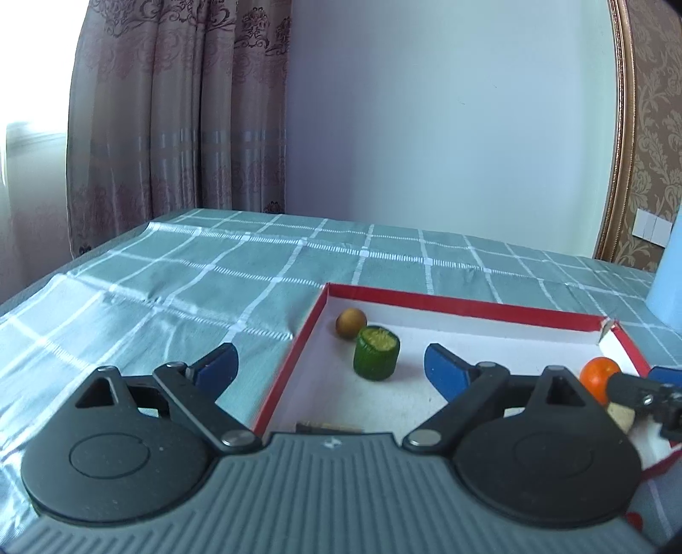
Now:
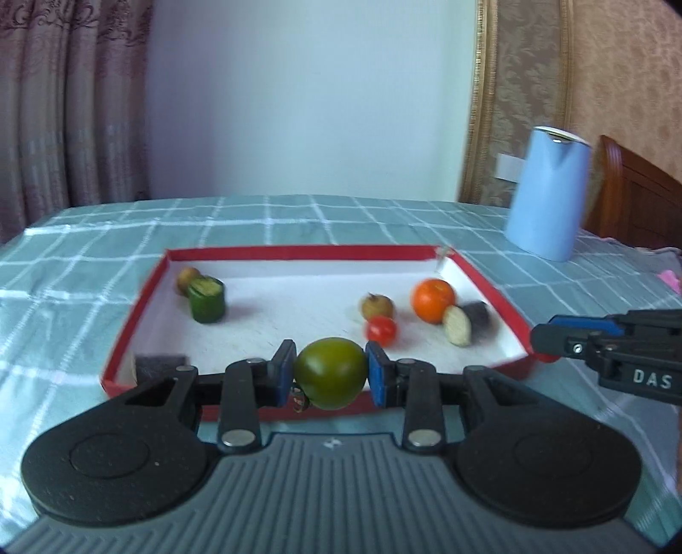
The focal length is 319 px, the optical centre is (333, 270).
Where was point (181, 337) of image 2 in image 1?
[339, 392]
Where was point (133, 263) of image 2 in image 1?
[277, 286]
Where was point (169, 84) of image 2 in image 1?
[311, 98]
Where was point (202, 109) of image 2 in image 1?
[345, 128]
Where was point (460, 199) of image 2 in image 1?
[600, 256]
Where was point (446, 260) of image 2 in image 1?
[608, 333]
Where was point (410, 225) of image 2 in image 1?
[566, 285]
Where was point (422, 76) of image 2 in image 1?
[567, 117]
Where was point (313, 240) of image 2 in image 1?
[477, 292]
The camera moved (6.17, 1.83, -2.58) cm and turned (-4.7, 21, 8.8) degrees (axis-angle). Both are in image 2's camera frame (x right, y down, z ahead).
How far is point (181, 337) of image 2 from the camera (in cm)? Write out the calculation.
Match in image 1: (339, 392)
Lens distortion: too large to triangulate
Estimated depth ≈ 23.3 cm
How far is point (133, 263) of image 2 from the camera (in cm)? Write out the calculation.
Match in image 1: (277, 286)
Lens distortion: too large to triangulate
Estimated depth ≈ 33.0 cm
